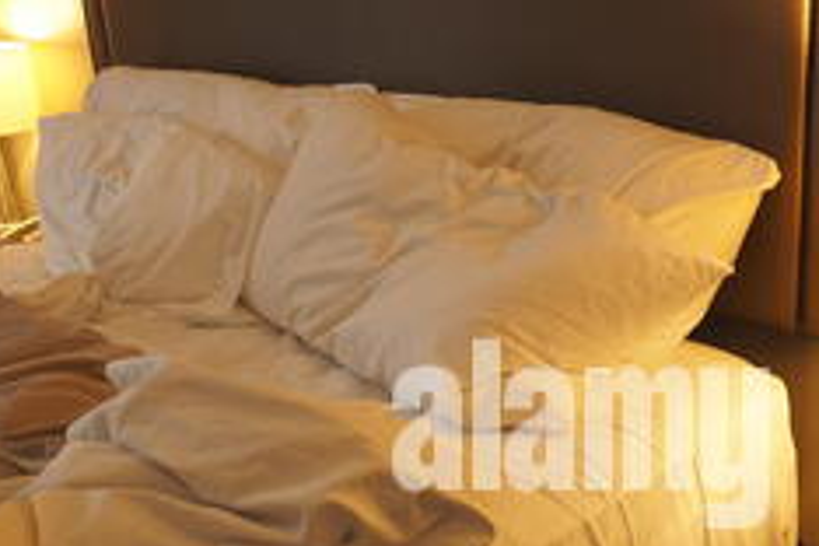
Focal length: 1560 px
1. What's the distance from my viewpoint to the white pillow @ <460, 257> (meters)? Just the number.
2.01
